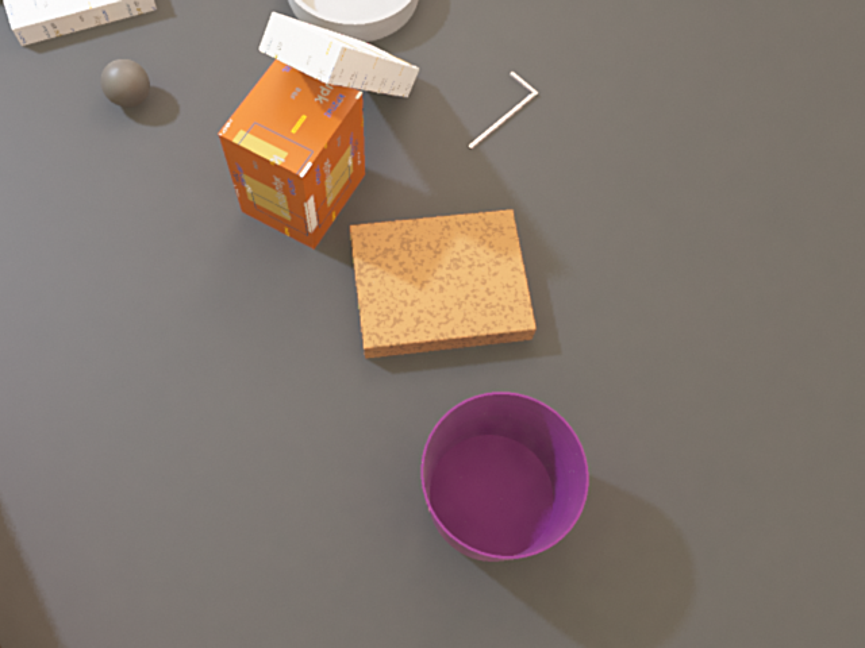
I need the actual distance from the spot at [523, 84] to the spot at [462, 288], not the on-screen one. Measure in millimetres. 222
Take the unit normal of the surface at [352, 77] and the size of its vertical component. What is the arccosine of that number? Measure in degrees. 90
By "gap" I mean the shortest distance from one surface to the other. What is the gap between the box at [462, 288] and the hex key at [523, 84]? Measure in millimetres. 75
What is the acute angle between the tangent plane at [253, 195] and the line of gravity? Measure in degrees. 0
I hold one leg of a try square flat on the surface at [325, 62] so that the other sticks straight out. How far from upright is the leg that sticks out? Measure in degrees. 38
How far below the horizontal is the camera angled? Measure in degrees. 68
